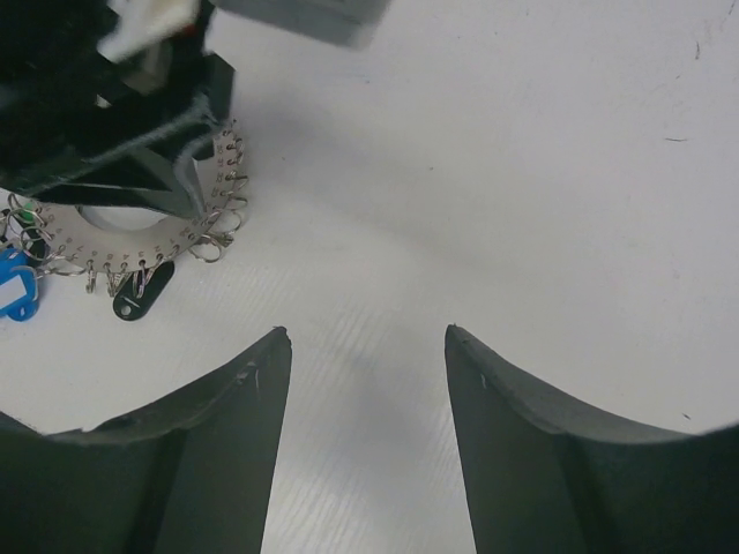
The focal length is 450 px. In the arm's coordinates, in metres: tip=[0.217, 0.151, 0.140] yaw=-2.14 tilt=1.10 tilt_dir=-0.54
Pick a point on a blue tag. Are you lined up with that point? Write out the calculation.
Blue tag: at (19, 287)
Spot straight below the gripper: (380, 357)
Error right in the picture ~ -0.232 m
Error up in the picture ~ 0.044 m
Picture right, in the arm's axes = (cos(yaw), sin(yaw)) = (cos(-2.14), sin(-2.14)) = (-0.539, -0.842)
Picture up, in the arm's axes = (-sin(yaw), cos(yaw)) = (0.842, -0.539)
Move = error right * picture right + error up * picture up = -0.232 * (-0.539, -0.842) + 0.044 * (0.842, -0.539) = (0.162, 0.172) m
New position = tip + move = (0.217, 0.151) + (0.162, 0.172) = (0.379, 0.323) m
Length of the move = sqrt(0.162**2 + 0.172**2) = 0.236 m
Lined up (within 0.02 m)? 0.236 >= 0.02, so no
